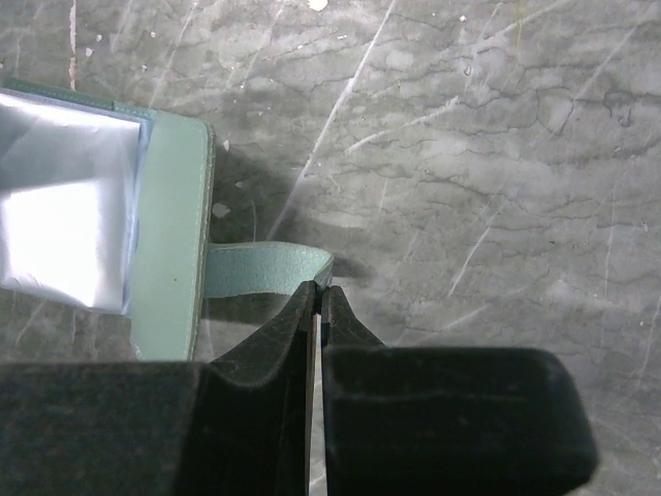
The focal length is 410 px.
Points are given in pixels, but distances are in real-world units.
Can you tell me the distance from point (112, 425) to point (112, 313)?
0.193 meters

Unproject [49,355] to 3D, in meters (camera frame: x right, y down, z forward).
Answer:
(-0.165, 0.063, 0.229)

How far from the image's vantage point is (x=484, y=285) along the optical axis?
160mm

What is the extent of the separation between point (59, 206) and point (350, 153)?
0.135 m

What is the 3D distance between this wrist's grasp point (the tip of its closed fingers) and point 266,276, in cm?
3.5

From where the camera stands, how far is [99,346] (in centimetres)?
21.7

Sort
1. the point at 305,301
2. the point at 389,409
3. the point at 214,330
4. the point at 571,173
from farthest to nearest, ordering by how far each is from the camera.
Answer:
the point at 214,330, the point at 571,173, the point at 305,301, the point at 389,409

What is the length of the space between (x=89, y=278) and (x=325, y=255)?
4.62 inches

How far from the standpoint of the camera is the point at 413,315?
170 millimetres

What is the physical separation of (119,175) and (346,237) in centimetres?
10.5

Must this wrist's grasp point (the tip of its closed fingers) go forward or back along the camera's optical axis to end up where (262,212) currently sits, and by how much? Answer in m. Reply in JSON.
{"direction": "forward", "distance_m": 0.029}

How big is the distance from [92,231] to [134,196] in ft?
0.089

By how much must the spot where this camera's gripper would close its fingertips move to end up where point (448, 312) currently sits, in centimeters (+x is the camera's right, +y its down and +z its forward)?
(4.8, 1.1, 1.6)

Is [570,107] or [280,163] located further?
[280,163]

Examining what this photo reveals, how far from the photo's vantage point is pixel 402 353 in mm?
35

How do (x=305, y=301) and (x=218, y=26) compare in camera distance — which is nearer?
(x=305, y=301)

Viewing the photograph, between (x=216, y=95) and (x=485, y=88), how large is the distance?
11.0 cm

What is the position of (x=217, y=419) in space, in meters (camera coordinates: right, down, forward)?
(-0.011, 0.016, 0.037)

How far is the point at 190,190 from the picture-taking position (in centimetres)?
13.8

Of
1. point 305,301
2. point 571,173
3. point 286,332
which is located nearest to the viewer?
point 286,332

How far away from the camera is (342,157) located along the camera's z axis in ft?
0.542

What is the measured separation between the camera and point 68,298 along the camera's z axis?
0.642 feet

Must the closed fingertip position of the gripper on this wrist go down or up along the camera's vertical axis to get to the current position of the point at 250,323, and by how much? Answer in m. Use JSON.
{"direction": "down", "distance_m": 0.020}

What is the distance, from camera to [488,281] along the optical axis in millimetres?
160

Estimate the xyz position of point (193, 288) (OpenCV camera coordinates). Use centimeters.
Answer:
(-4.9, 1.5, 13.8)

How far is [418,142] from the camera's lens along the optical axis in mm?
157
